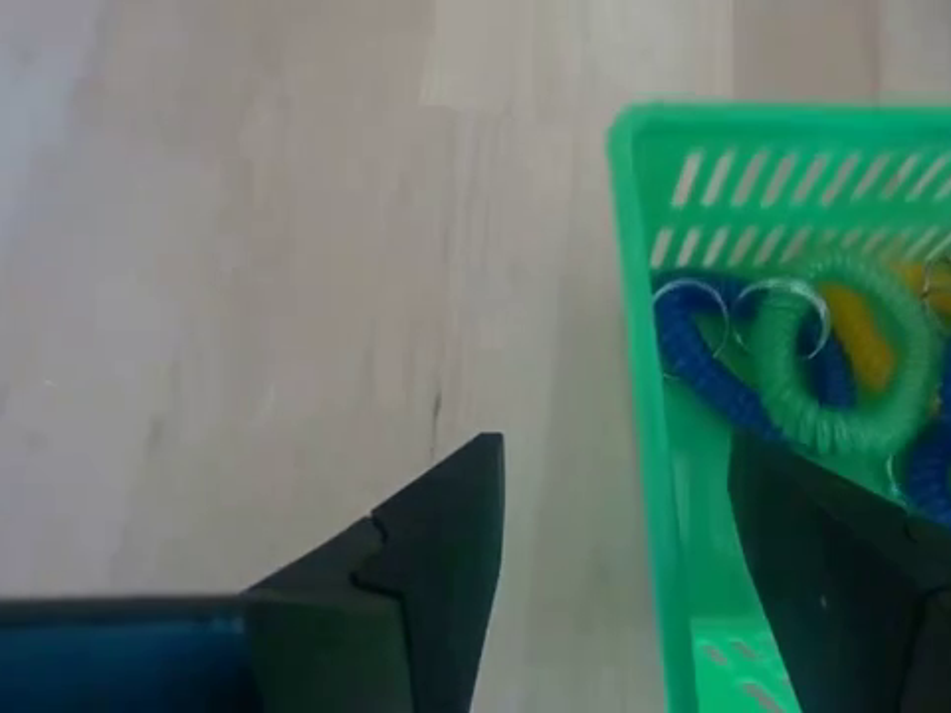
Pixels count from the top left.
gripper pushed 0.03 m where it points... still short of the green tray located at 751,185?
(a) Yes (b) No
(a)
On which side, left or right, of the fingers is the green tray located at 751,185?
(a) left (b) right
(b)
